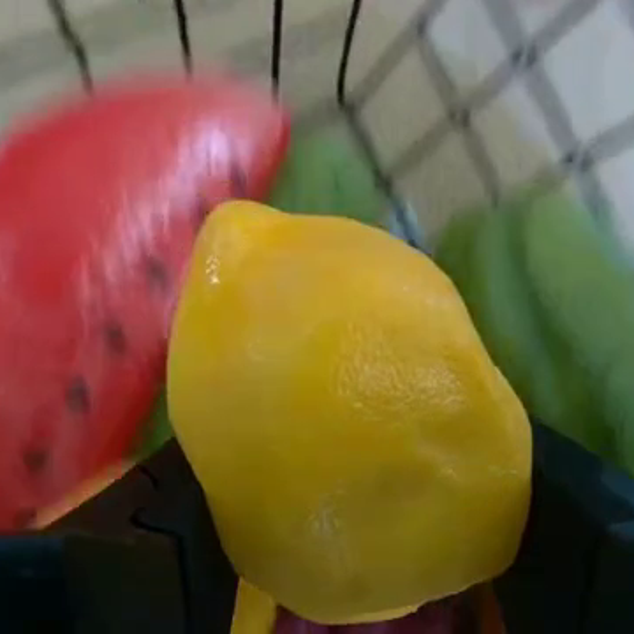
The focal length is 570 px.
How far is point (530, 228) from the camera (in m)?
0.113
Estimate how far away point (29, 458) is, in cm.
12.6
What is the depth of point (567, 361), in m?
0.106
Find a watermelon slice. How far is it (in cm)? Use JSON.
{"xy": [53, 289], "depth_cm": 12.8}
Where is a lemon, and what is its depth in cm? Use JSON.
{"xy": [342, 414], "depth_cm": 7.0}
